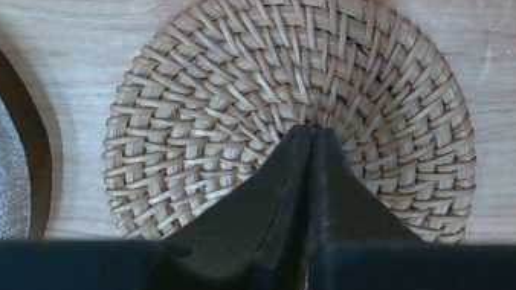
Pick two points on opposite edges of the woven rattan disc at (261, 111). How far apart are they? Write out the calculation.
True size: about 9.2 cm
Opposite edges: (112, 110), (468, 114)
Size in pixels = sqrt((468 - 112)^2 + (114 - 110)^2) = 356 px
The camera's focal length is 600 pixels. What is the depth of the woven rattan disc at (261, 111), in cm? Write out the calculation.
Distance from the camera = focal length * true size / size in pixels = 600 * 9.2 / 356 = 15.5 cm
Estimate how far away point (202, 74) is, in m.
0.151
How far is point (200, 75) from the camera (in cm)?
15.1
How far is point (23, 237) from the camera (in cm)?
15.6
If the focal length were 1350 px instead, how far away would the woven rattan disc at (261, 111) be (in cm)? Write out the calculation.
Distance from the camera = focal length * true size / size in pixels = 1350 * 9.2 / 356 = 34.9 cm
